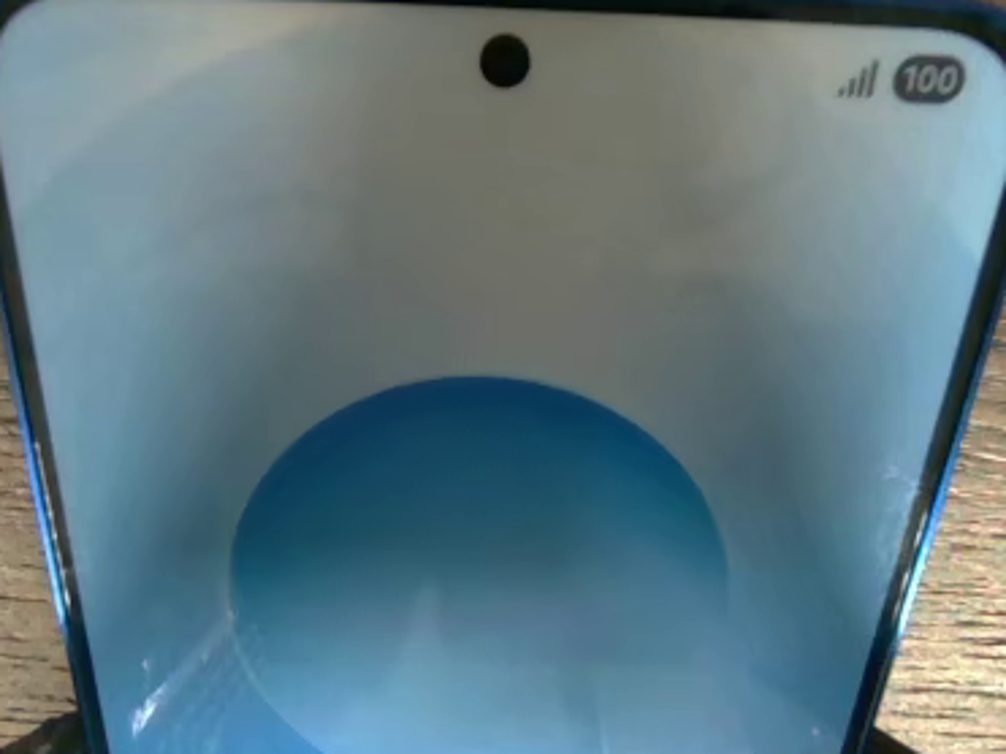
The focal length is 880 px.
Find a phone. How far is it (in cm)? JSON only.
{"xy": [500, 264], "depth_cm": 6.4}
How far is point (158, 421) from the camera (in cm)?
6.8
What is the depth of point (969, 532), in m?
0.085
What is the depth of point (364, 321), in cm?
6.6
